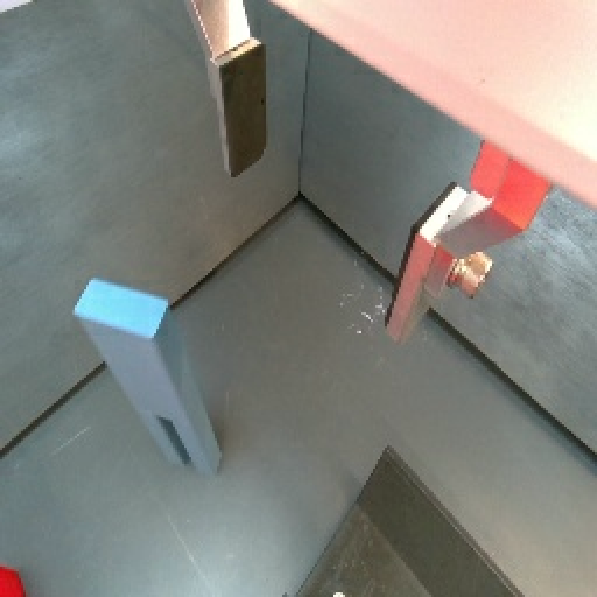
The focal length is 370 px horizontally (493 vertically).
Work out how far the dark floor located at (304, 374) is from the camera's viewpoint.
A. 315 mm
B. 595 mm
A. 315 mm
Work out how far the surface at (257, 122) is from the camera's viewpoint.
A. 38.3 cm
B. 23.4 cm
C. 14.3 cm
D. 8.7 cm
C. 14.3 cm
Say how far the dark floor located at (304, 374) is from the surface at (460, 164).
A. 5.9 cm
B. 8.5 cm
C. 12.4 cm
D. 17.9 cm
D. 17.9 cm
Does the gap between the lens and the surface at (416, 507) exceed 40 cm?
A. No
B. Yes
A. No
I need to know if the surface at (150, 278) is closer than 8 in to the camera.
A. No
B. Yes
A. No
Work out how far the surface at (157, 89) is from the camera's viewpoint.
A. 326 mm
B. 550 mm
A. 326 mm
